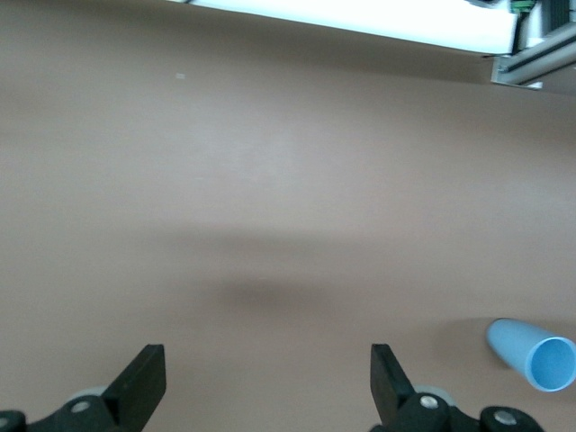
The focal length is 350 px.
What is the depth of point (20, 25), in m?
0.46
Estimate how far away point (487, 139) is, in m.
0.55
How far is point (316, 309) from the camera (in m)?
0.55
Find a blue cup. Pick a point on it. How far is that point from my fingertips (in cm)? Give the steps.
Where the fingertips would meet: at (268, 351), depth ≈ 16.4 cm
Blue cup: at (546, 371), depth ≈ 52.8 cm
Forward = object depth - fingertip depth = 52.8 - 16.4 = 36.4 cm
Right of the fingertips ≈ 40.1 cm
Down from the fingertips ≈ 16.9 cm
Total distance = sqrt(forward^2 + right^2 + down^2) = sqrt(36.4^2 + 40.1^2 + 16.9^2) = 56.7 cm
